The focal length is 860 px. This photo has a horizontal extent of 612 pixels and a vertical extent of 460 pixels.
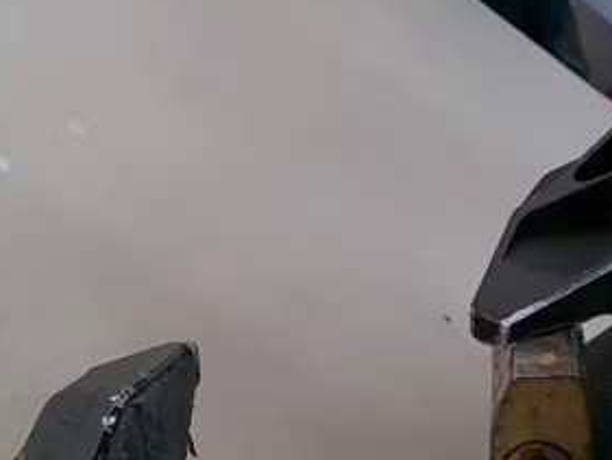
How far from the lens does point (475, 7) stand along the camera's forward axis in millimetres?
620

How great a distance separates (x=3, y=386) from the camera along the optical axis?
17.5 cm

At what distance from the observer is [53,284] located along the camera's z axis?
203 mm

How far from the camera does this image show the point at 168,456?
0.296 ft

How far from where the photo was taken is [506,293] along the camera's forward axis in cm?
9.8

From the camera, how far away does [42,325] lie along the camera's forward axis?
7.56 inches

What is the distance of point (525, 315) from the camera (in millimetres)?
95

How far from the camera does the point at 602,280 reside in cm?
9.4

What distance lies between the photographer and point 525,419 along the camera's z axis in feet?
0.305
